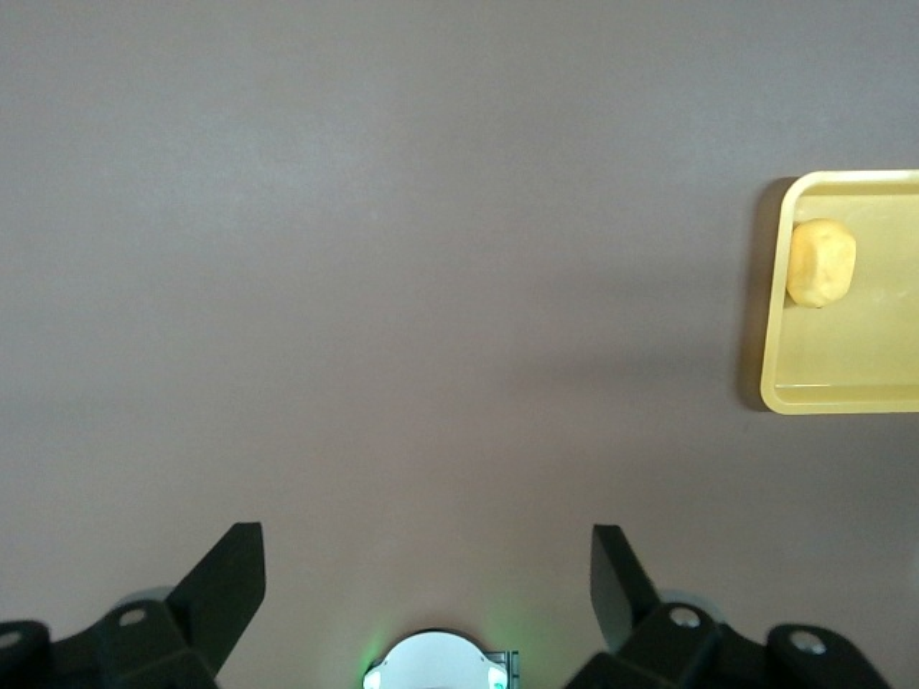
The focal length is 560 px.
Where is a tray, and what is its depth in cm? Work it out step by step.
Position in the image: (843, 358)
Endpoints: (840, 171), (840, 412)
Size in the image = 412 - 171 = 241 px
Physical size ≈ 25.9 cm
Depth = focal length · physical size / size in the image = 560 · 25.9 / 241 = 60.2 cm
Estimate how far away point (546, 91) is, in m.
0.551
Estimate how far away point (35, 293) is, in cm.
59.7
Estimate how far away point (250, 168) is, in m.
0.567
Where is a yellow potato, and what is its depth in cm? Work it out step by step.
Position in the image: (822, 259)
Endpoints: (816, 306), (826, 219)
Size in the image = √((826 - 816)² + (306 - 219)²) = 88 px
Physical size ≈ 8.9 cm
Depth = focal length · physical size / size in the image = 560 · 8.9 / 88 = 56.6 cm
